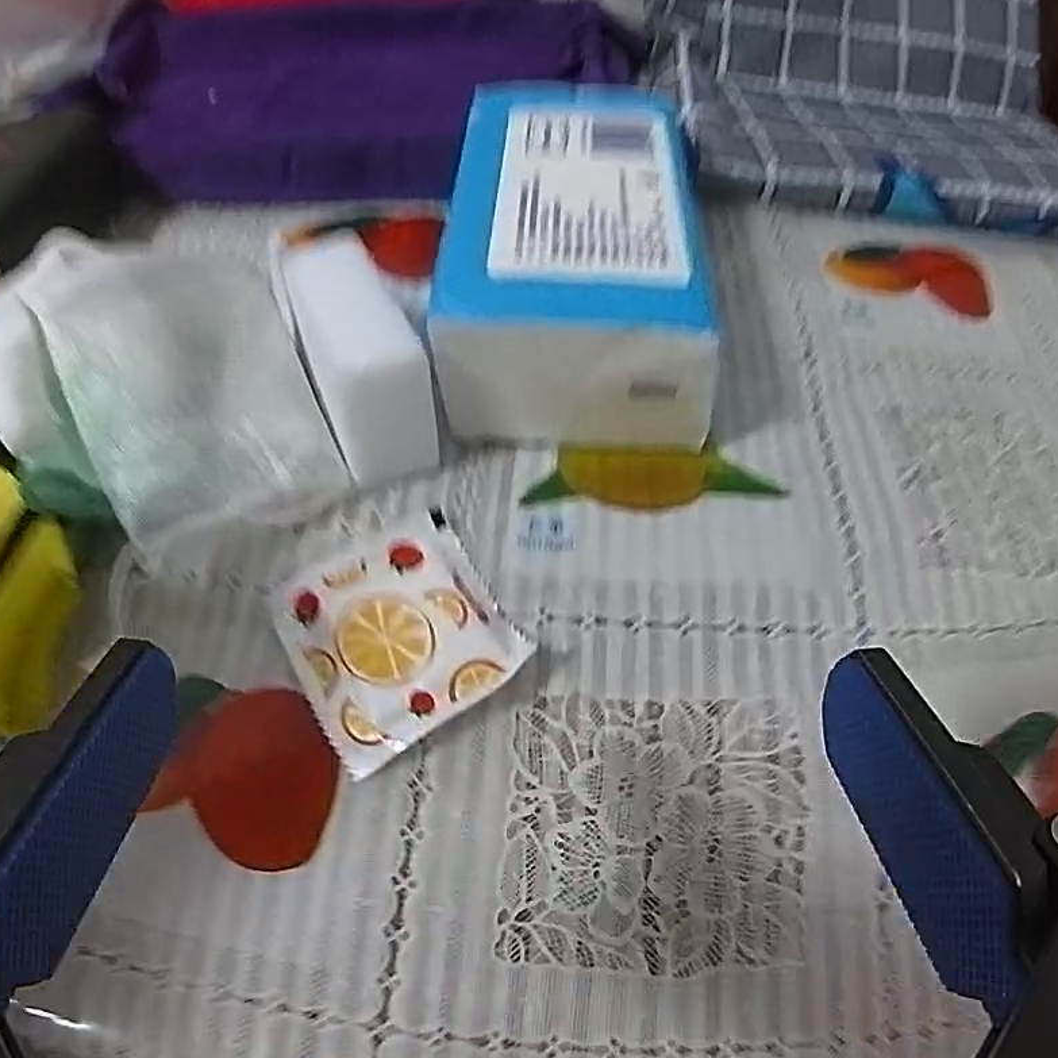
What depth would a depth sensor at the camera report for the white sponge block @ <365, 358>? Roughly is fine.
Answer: ~24 cm.
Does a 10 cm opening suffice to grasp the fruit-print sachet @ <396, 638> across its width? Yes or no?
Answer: Yes.
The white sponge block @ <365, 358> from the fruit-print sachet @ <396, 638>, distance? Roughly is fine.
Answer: ~8 cm.
